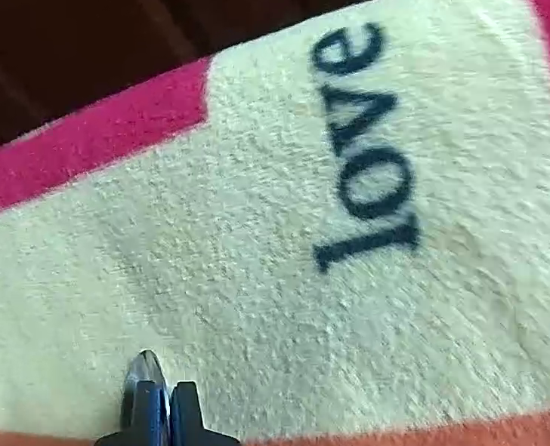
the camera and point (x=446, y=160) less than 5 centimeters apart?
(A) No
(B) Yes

A

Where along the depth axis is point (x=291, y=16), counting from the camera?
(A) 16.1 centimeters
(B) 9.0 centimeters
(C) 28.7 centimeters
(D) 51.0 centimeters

D

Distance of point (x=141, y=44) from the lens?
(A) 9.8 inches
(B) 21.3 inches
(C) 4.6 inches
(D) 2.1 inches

B

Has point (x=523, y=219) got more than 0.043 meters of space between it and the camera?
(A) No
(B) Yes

B

